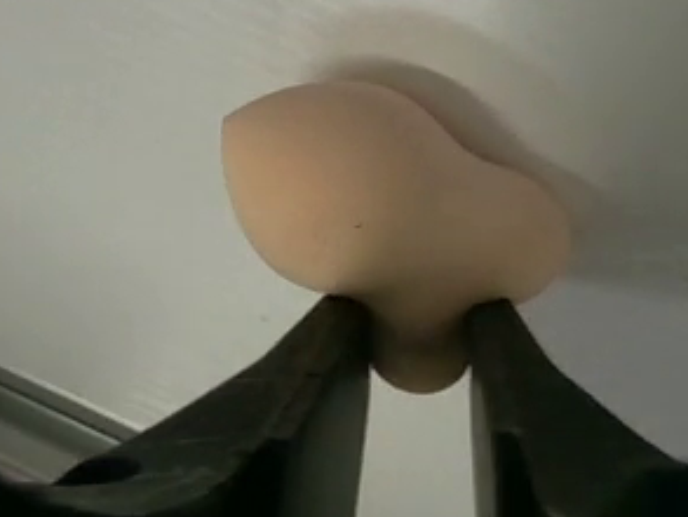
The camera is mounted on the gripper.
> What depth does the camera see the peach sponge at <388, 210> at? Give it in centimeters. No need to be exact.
around 13 centimetres
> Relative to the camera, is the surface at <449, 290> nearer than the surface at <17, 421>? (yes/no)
yes
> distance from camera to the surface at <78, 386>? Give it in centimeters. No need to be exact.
around 24 centimetres
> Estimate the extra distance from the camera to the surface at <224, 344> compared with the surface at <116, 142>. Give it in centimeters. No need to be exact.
around 3 centimetres
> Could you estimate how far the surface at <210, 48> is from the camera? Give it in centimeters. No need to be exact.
around 15 centimetres
